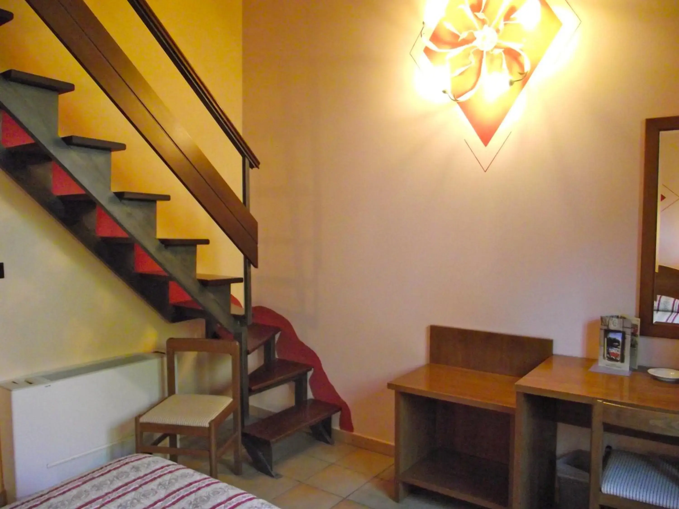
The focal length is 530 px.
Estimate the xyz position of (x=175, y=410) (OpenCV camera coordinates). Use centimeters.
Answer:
(-87, 82, 279)

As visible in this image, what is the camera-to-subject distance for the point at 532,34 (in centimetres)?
262

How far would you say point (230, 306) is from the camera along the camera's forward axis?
10.2ft

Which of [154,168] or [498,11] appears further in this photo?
[154,168]

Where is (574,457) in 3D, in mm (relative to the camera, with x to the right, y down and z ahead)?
(1136, 981, 2557)

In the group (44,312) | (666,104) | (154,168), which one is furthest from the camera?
(154,168)

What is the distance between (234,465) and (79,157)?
1853 mm

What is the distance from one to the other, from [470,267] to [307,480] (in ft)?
4.86

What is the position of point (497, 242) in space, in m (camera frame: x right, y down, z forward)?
(0.84, -0.06, 2.81)

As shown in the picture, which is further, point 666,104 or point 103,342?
point 103,342

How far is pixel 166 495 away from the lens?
175 cm

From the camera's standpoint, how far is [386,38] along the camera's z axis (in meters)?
3.13

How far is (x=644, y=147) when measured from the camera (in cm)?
239

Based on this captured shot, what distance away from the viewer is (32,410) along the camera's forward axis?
8.25 ft

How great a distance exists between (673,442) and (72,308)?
3049 millimetres

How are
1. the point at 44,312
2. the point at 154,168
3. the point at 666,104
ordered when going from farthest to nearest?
the point at 154,168, the point at 44,312, the point at 666,104

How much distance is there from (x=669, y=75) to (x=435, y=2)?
1217 millimetres

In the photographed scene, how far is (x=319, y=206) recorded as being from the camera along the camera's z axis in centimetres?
352

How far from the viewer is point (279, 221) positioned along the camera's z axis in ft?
12.3

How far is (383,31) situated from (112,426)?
2.70 meters

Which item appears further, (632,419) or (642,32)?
(642,32)

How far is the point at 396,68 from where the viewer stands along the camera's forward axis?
10.2 feet

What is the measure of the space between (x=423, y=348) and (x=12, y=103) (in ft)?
7.67
